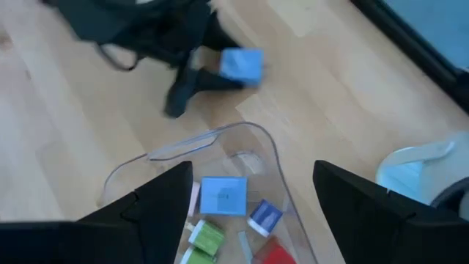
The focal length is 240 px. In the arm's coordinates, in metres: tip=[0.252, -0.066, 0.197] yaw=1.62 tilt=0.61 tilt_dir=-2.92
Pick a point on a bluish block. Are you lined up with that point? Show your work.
Bluish block: at (242, 64)
Spot straight below the gripper: (259, 182)
Gap right in the image ≈ -0.020 m
Gap up in the image ≈ 0.156 m
Image right, in the arm's axes = (cos(yaw), sin(yaw)) = (cos(1.62), sin(1.62)) = (-0.049, 0.999)
Image up, in the arm's axes = (-sin(yaw), cos(yaw)) = (-0.999, -0.049)
Move = gap right · image right + gap up · image up = -0.020 · (-0.049, 0.999) + 0.156 · (-0.999, -0.049) = (-0.155, -0.028) m
Target = tip + move = (0.252, -0.066) + (-0.155, -0.028) = (0.097, -0.094) m
Length of the move = √((-0.155)² + (-0.028)²) = 0.158 m
Lined up (within 0.02 m)? 0.158 ≥ 0.02, so no
